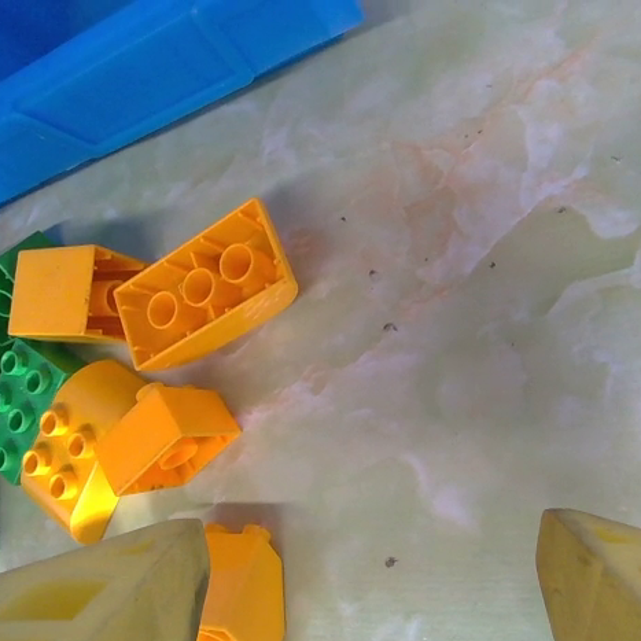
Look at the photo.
From the wrist camera's view, which side of the orange lego near column 225, row 282 faces toward the gripper: right or left? Answer in JSON.
Answer:
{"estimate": "right"}
Pushing the orange block near column 173, row 433 rightward: does that bring it nearer the image centre? Answer in JSON.
Answer:
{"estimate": "yes"}
Sweeping a ruler's edge bottom-to-top across the picture, which object does it meet first, the orange block near column 173, row 433 or the orange lego near column 225, row 282? Answer in JSON.
Answer:
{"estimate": "the orange block"}
